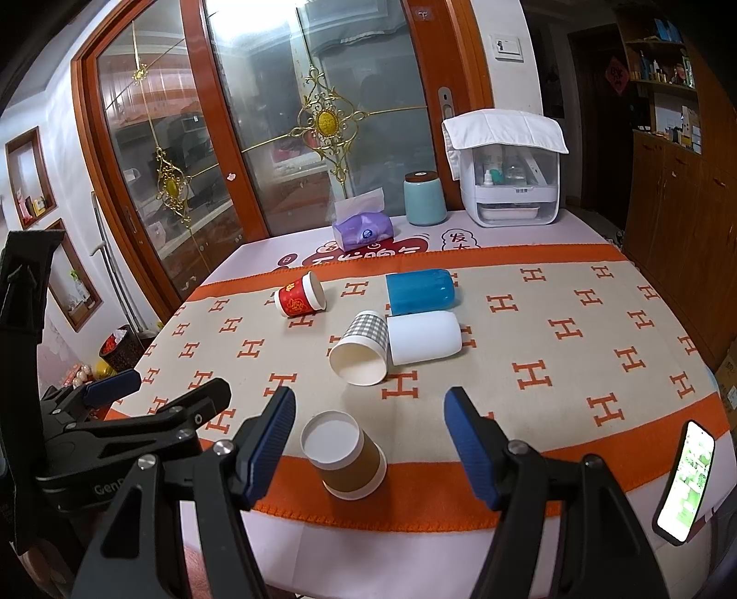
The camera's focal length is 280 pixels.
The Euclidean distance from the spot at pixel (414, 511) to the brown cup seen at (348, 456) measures 10 cm.
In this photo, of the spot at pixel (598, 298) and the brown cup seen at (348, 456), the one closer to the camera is the brown cup seen at (348, 456).
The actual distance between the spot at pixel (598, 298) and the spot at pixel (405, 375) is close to 38 cm.
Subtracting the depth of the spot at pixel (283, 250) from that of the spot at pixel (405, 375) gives -43 cm.
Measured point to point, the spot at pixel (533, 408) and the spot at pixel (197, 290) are 85 cm apart.
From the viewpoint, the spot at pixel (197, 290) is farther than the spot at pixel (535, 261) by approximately 22 cm.
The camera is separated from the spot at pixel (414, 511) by 22 cm.
